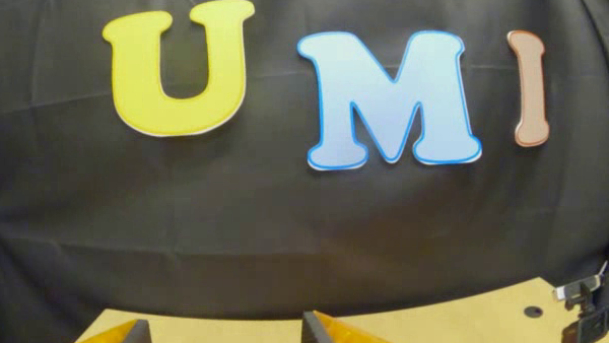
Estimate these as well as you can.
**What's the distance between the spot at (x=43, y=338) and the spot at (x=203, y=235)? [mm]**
723

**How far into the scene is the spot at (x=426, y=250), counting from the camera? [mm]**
685

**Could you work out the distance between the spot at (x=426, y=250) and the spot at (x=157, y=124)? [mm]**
695

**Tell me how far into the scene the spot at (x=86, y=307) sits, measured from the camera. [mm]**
655

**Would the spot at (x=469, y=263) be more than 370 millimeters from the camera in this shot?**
yes

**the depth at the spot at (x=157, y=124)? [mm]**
679

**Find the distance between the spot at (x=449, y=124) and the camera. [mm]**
676

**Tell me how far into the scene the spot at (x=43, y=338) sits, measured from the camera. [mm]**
644

